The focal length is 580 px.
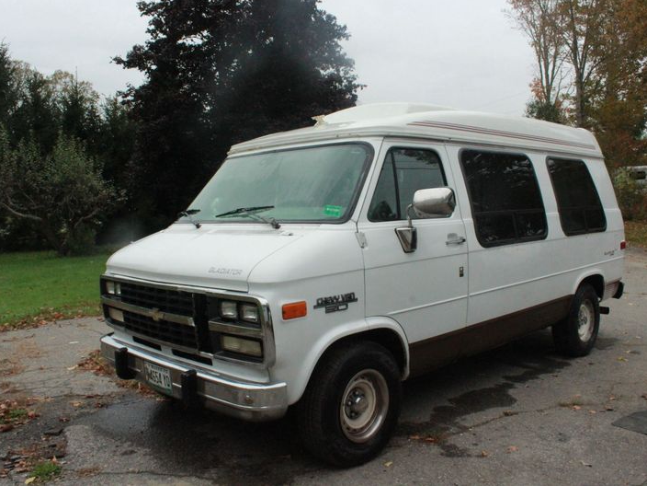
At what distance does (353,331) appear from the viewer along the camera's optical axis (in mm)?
3775

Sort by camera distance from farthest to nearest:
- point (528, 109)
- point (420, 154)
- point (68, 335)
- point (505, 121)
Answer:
1. point (528, 109)
2. point (68, 335)
3. point (505, 121)
4. point (420, 154)

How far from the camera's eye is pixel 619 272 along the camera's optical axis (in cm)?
700

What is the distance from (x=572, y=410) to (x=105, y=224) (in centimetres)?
2776

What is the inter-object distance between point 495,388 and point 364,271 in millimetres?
2383

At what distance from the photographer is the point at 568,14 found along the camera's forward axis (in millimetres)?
25924

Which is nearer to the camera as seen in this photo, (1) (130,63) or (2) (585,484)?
(2) (585,484)

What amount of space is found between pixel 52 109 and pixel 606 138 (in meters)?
28.2

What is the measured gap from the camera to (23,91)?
3156 cm

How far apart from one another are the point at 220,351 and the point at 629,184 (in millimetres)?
24832

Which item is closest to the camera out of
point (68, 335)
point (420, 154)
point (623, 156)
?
point (420, 154)

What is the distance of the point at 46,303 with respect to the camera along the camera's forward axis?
1062 cm

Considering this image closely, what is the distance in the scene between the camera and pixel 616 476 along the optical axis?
3679mm

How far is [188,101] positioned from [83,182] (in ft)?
16.6

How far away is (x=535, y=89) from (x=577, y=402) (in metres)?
33.3

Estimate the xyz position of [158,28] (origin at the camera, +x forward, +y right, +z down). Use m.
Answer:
(22.98, -6.54, -8.51)

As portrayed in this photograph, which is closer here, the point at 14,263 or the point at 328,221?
the point at 328,221

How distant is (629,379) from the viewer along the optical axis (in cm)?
562

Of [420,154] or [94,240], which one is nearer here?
[420,154]

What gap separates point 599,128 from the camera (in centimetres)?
2863

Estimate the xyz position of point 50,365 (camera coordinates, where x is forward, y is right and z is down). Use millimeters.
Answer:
(6577, -3088, 1386)

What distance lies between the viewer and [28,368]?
6.48m

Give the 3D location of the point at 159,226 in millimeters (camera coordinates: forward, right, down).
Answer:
(28315, -8006, -785)
